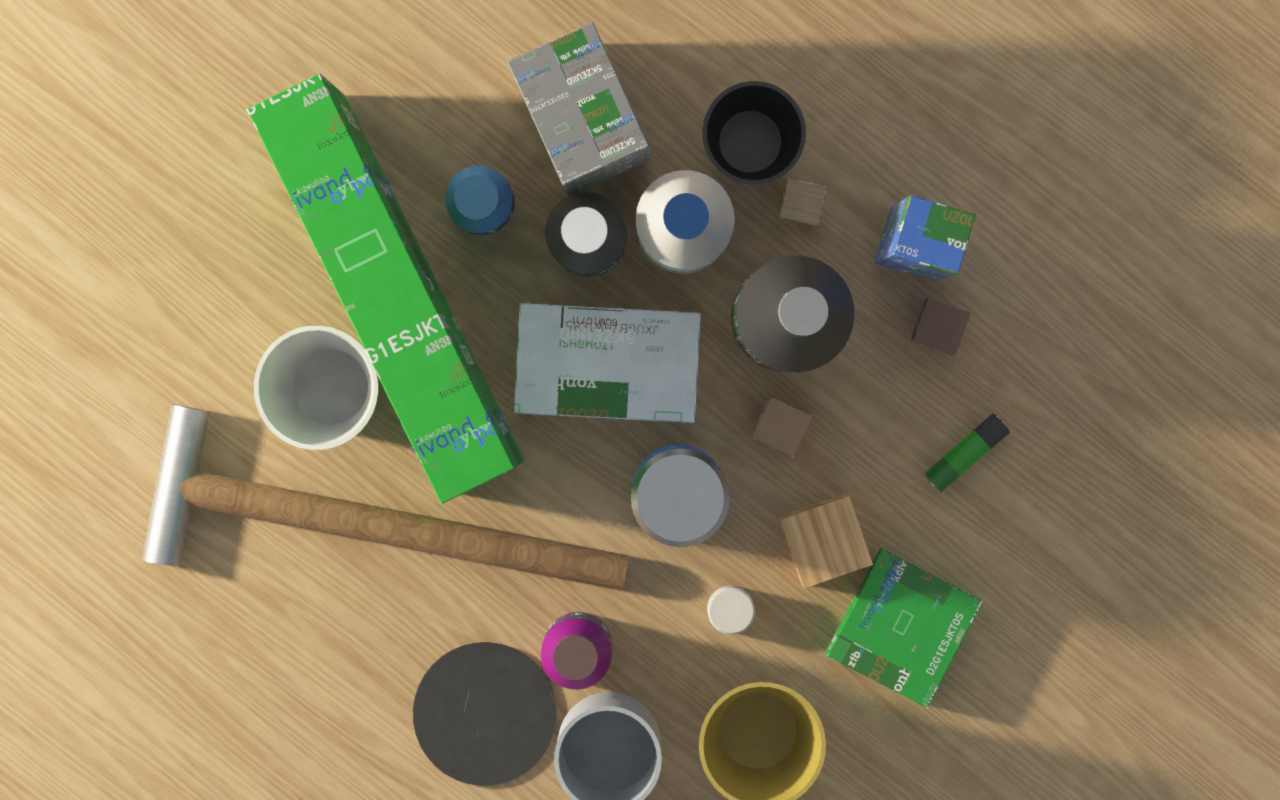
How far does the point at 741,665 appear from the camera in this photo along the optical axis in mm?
2471

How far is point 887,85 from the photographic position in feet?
8.091

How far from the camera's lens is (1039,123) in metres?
2.466

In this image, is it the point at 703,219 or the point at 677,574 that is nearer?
the point at 703,219

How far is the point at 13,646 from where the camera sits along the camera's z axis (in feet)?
8.111

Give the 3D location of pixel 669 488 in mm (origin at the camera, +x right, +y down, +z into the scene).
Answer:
(20, 59, 2348)

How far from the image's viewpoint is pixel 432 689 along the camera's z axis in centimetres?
246.8

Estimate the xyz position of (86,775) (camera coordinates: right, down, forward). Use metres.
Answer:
(-0.389, 0.264, 2.473)

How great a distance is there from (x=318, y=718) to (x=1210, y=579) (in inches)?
24.94

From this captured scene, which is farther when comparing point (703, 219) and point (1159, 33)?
point (1159, 33)

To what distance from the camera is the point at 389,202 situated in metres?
2.352

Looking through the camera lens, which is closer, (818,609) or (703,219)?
(703,219)

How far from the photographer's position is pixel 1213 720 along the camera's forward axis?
2.470 meters

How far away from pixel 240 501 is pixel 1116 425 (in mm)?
614

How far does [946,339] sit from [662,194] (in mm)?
247

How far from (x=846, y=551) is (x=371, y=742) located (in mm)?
361

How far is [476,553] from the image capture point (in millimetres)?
2447
